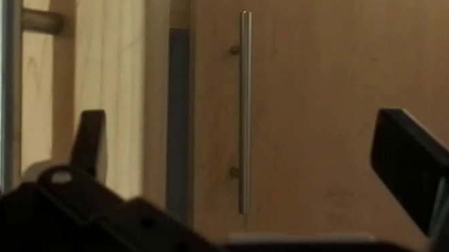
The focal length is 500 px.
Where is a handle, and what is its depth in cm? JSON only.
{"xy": [242, 50], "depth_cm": 50.0}
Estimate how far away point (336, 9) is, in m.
0.559
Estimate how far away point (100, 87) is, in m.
0.204
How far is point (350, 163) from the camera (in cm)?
56.5
